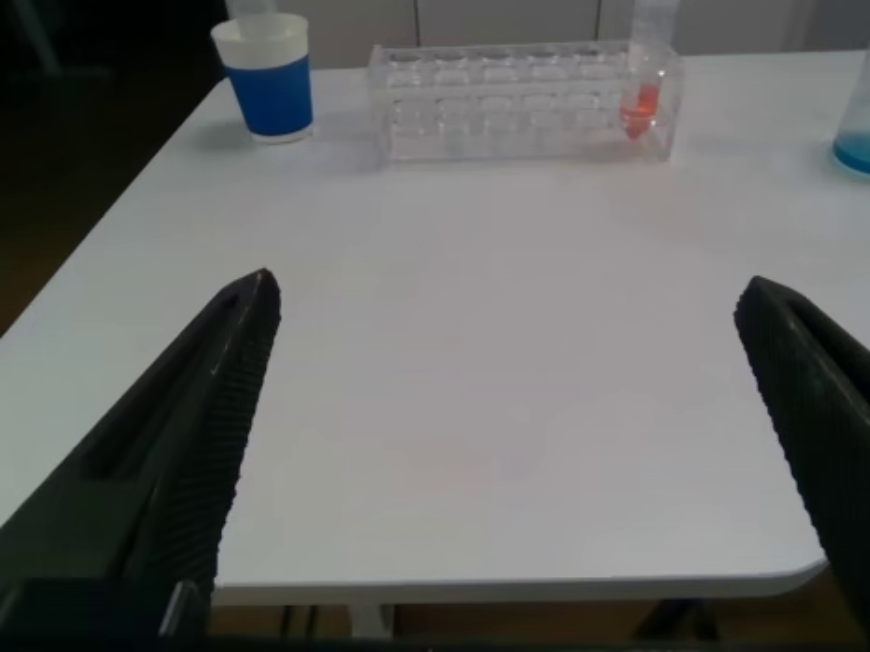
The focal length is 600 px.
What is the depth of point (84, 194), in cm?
207.3
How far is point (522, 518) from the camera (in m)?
0.248
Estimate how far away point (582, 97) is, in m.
0.460
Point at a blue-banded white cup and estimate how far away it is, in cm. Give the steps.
Position in the image: (261, 47)
Endpoints: (231, 81), (307, 75)
Apparent span = sqrt((307 - 231)^2 + (81 - 75)^2) = 76 px
Actual span: about 6.2 cm
Depth = focal length * actual span / apparent span = 600 * 6.2 / 76 = 48.9 cm
